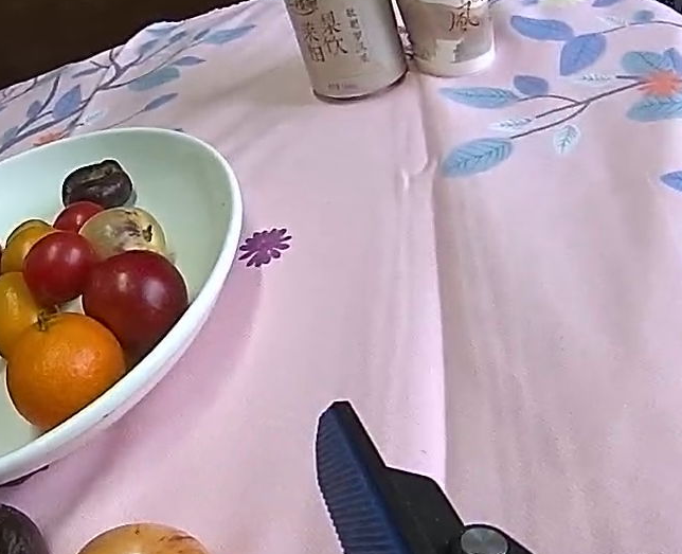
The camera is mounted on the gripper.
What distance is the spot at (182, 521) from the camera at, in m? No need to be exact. 0.20 metres.
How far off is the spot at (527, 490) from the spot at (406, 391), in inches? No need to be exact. 2 inches.
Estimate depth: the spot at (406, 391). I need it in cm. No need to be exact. 22 centimetres.
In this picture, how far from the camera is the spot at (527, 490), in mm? 182 millimetres.
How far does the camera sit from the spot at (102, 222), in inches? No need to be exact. 10 inches.
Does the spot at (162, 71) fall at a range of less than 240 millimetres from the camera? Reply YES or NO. NO.
